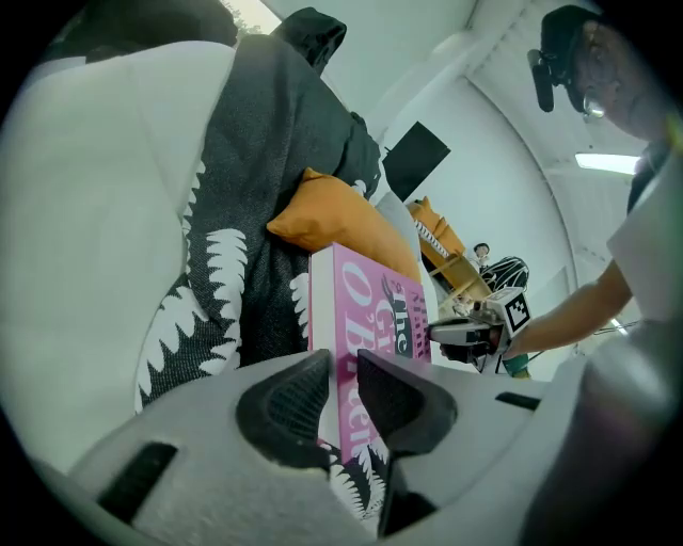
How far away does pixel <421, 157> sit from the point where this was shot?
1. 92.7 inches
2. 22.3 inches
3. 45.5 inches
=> 3
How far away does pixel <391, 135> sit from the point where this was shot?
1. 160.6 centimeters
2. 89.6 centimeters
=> 1
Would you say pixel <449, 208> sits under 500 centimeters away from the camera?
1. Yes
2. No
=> 1
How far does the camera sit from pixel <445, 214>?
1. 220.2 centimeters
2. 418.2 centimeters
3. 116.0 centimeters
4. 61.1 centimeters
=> 1
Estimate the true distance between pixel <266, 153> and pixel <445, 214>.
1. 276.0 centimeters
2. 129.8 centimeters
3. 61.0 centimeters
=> 1
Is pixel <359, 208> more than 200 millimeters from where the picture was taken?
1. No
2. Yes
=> 2
